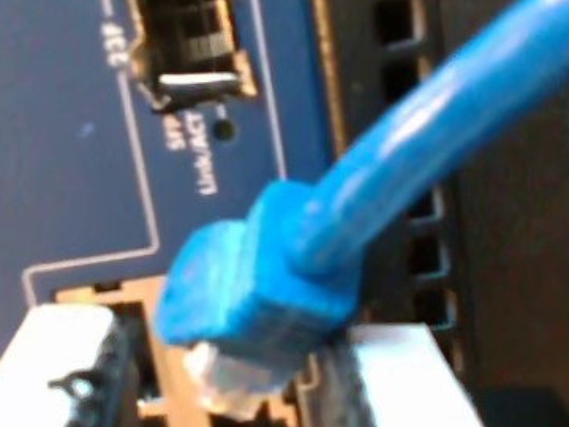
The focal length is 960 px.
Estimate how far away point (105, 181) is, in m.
0.109
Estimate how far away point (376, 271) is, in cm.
9.7
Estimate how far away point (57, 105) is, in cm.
10.7
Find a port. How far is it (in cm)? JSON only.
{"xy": [190, 64], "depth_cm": 10.4}
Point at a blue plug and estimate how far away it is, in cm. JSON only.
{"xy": [261, 288], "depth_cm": 9.0}
